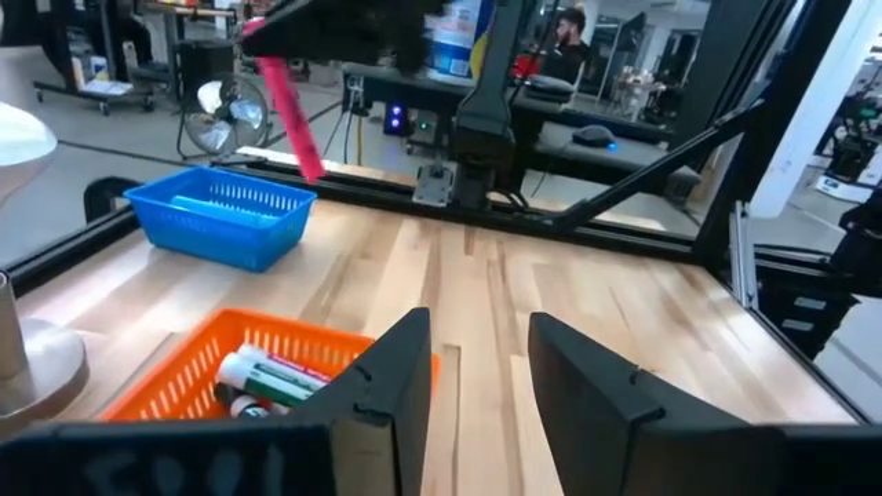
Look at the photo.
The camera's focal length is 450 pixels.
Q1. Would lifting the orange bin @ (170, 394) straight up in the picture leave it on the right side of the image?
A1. no

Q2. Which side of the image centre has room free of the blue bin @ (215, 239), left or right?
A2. right

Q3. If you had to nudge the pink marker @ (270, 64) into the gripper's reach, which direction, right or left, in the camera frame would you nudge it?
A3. right

